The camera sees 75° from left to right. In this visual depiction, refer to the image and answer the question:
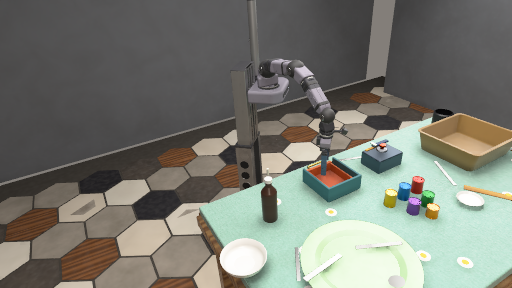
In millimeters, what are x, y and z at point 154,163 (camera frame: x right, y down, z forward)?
(-1043, 200, 3452)

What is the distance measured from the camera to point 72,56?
317.8 cm

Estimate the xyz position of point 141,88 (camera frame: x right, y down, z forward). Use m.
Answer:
(-1.232, -0.597, 3.614)

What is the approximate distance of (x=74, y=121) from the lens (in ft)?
11.22

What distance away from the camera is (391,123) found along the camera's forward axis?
12.759ft

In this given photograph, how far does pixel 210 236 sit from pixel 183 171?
1.85m

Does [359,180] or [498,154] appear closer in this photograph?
[359,180]

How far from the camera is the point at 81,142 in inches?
139.34

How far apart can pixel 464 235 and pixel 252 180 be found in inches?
49.07

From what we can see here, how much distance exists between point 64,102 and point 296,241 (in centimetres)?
292.2

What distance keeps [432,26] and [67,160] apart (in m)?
4.28

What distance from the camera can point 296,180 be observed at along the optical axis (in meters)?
1.76

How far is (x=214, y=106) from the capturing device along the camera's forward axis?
162.85 inches

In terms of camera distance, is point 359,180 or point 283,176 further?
point 283,176

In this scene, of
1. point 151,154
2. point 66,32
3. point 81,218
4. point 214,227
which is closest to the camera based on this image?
point 214,227

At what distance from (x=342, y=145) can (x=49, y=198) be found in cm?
286.2

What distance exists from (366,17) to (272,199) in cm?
415.6

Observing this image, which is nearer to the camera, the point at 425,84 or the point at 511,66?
the point at 511,66

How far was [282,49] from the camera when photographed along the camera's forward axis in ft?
14.04

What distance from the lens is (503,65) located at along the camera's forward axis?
3293mm

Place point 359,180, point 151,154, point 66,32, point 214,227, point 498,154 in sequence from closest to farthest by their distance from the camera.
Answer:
point 214,227 → point 359,180 → point 498,154 → point 66,32 → point 151,154

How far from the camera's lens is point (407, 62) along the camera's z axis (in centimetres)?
424.1

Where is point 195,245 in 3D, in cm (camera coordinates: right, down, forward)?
(-43.9, 73.6, 243.4)
